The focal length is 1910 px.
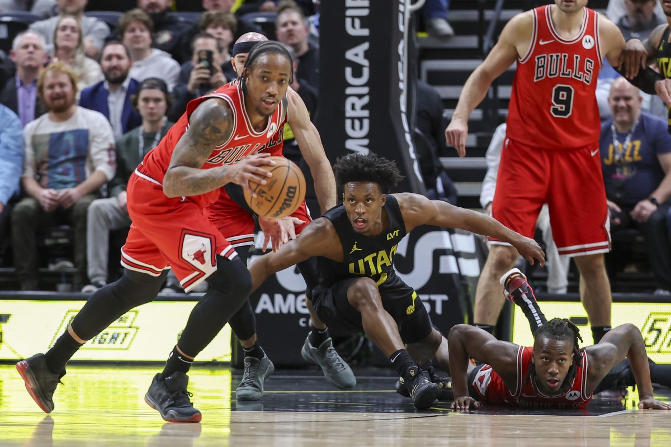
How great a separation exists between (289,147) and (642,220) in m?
2.77

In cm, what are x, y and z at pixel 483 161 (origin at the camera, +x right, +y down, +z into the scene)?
(138, -58, 1786)

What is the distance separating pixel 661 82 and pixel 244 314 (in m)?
2.68

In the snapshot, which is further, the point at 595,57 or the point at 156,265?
the point at 595,57

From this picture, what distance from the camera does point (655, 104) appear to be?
1677cm

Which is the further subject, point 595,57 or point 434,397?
point 595,57

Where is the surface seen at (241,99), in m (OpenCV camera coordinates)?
(-0.40, -0.53, 8.12)

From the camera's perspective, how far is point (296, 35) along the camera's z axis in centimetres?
1698

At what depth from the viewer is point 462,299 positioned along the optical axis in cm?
1301

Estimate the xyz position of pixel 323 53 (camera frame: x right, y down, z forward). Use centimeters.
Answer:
(-8, -119, 1330)

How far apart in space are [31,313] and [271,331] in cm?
198

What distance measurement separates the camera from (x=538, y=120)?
11.1 m

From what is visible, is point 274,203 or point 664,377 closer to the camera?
point 274,203

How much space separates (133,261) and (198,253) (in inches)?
31.2

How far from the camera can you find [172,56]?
18.7 m

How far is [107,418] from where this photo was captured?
8008mm

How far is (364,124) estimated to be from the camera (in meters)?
13.2

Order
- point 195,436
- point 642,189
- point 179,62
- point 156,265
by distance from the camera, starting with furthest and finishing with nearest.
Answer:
point 179,62 > point 642,189 > point 156,265 > point 195,436

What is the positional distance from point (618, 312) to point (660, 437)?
20.8 feet

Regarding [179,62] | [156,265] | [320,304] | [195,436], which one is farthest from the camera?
[179,62]

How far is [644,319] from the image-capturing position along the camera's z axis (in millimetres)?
13125

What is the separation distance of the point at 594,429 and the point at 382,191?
2.75 meters

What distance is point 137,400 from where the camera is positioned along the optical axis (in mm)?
9781
